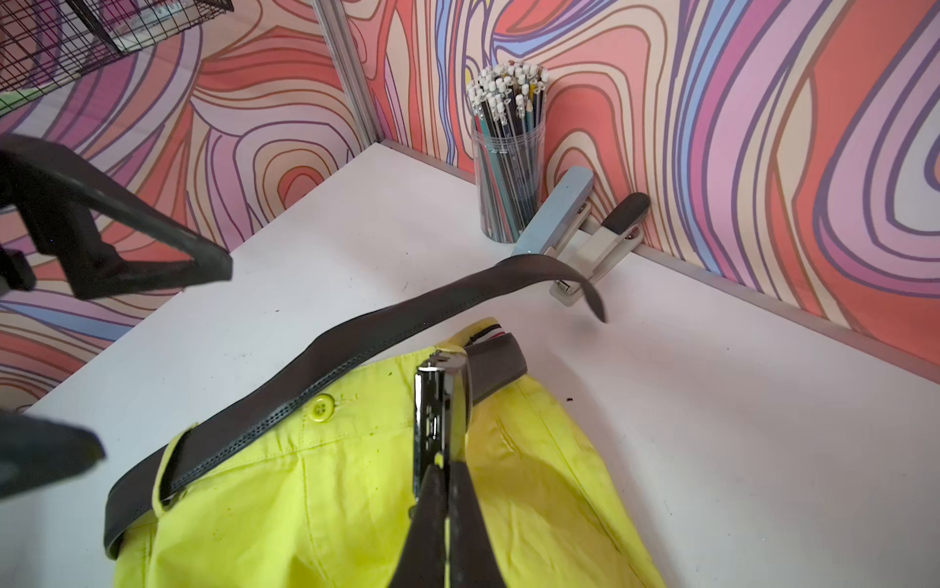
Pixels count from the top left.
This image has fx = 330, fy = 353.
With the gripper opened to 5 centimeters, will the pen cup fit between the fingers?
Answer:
no
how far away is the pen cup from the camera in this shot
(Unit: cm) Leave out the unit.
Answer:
36.9
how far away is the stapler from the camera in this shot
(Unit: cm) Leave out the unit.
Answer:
40.6
